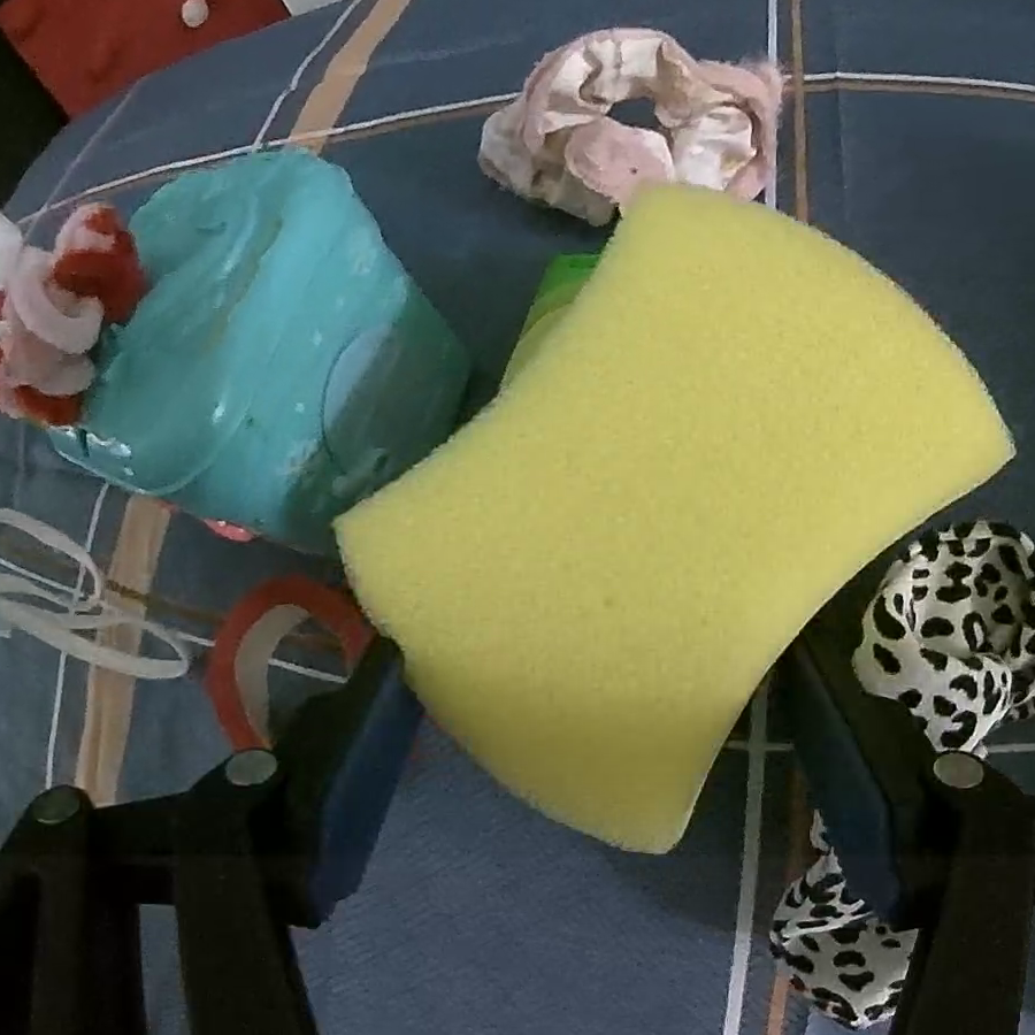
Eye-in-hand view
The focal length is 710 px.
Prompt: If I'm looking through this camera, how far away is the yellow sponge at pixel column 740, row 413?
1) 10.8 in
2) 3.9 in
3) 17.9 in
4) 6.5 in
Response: 2

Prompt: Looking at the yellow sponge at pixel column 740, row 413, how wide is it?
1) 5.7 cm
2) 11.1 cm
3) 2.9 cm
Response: 1

